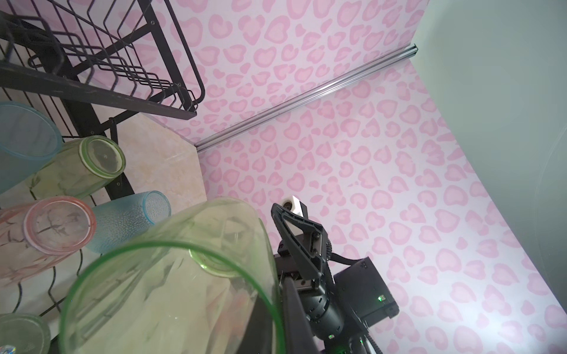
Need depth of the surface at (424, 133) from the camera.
718 mm

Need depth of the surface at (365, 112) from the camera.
777 mm

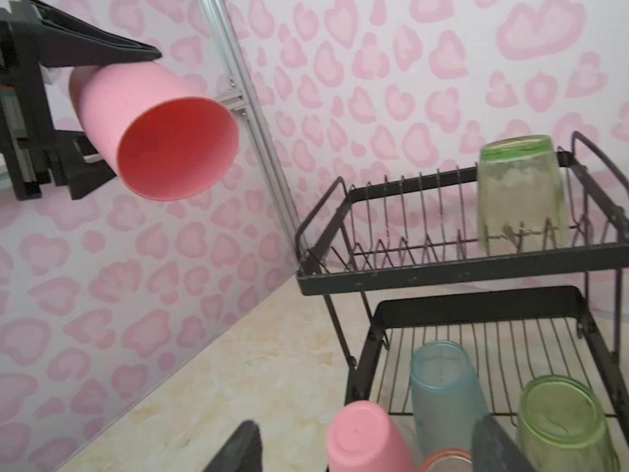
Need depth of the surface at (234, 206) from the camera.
868 mm

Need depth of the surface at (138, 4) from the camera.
707 mm

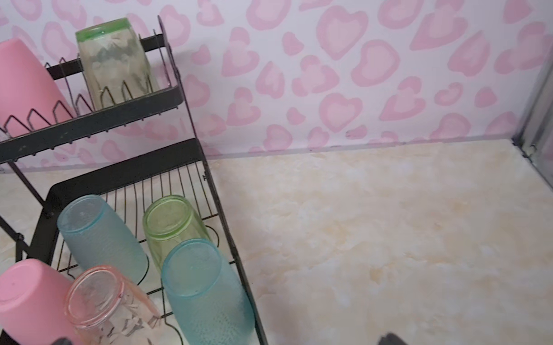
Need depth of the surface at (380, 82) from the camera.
552 mm

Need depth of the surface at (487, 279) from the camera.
395 mm

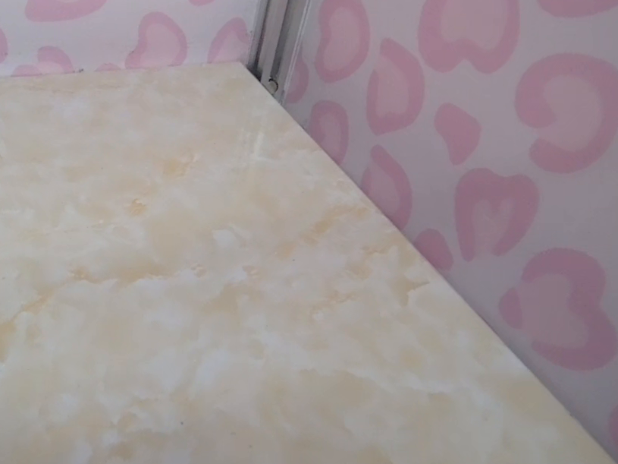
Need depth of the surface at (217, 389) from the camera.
223 mm

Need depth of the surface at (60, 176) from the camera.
291 mm

